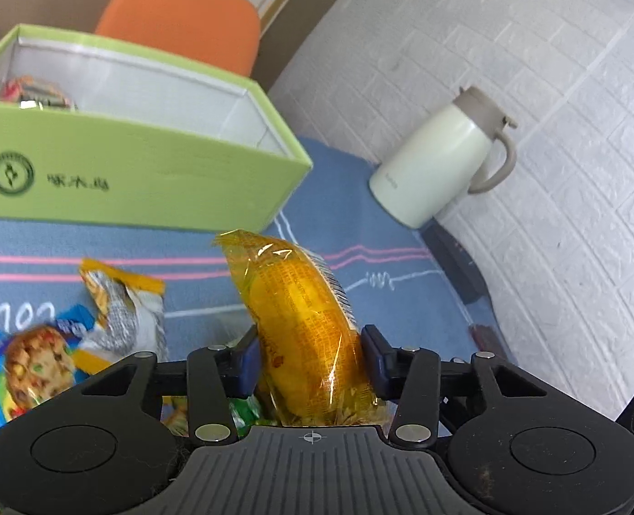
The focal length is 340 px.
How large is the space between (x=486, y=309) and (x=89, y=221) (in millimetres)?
588

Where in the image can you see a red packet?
[33,94]

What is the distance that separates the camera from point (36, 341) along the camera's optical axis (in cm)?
11.9

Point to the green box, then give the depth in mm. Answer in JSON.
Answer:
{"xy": [127, 177], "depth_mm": 202}

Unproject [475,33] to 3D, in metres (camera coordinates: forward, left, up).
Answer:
(0.563, -0.344, 0.487)

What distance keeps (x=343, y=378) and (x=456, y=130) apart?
48.8 centimetres

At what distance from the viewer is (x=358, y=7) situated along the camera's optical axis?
31.80 inches

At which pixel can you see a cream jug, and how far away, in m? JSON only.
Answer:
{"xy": [438, 160], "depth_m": 0.507}

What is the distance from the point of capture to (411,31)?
2.241 ft

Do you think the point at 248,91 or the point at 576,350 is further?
the point at 576,350

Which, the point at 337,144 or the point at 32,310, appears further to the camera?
the point at 337,144

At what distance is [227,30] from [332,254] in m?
0.552

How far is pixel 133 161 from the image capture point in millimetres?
194

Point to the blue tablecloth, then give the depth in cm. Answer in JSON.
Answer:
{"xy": [355, 223], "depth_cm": 46.5}

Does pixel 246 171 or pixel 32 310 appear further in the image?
pixel 246 171

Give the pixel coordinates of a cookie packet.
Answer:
[22, 370]

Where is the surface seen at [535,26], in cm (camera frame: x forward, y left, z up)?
(46.2, -44.3, 46.7)

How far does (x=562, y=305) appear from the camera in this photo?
17.99 inches

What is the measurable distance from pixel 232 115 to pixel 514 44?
0.580 meters

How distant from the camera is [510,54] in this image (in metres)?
0.513

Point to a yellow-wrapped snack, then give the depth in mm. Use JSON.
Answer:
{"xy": [304, 332], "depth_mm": 120}

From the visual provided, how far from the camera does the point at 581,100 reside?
41.9cm

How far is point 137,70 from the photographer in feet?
0.884
